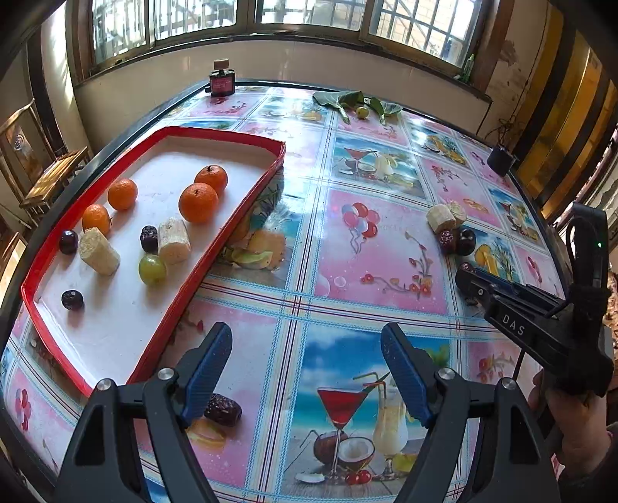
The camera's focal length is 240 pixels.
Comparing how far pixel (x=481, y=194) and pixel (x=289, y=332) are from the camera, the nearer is pixel (x=289, y=332).
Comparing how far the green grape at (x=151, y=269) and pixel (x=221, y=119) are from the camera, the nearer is the green grape at (x=151, y=269).
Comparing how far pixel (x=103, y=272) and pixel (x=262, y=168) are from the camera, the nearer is pixel (x=103, y=272).
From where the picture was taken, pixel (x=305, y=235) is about 202 mm away.
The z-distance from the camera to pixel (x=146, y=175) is 227 mm.
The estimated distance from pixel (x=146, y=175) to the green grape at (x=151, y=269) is 160 mm.
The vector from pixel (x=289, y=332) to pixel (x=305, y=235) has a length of 85 mm.
